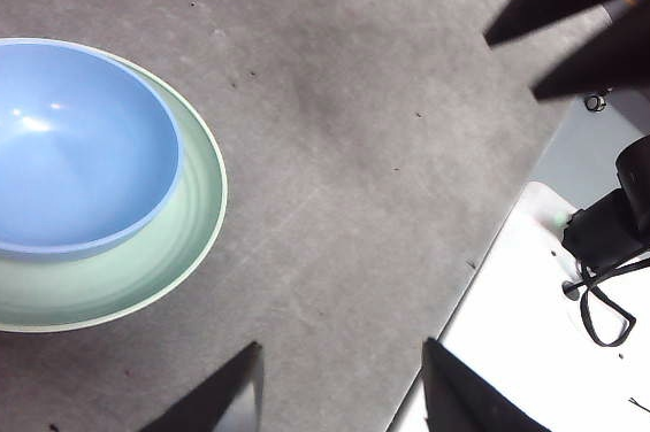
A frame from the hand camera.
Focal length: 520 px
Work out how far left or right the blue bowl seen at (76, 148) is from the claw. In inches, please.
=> left 6.4 in
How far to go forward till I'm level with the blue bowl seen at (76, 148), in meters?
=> 0.210 m
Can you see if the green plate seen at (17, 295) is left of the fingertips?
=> yep
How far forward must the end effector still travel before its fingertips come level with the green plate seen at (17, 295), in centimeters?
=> 12.9 cm
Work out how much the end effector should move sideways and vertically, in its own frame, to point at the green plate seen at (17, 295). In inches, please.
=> left 6.4 in, down 2.0 in
